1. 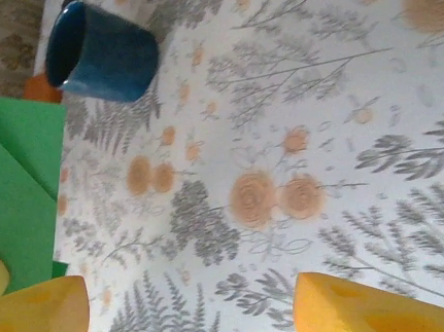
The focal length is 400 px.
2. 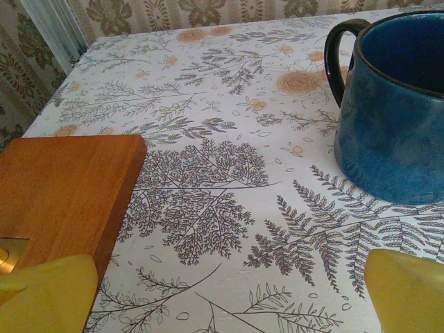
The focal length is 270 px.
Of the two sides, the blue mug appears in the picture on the right.
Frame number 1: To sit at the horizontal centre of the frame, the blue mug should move right.
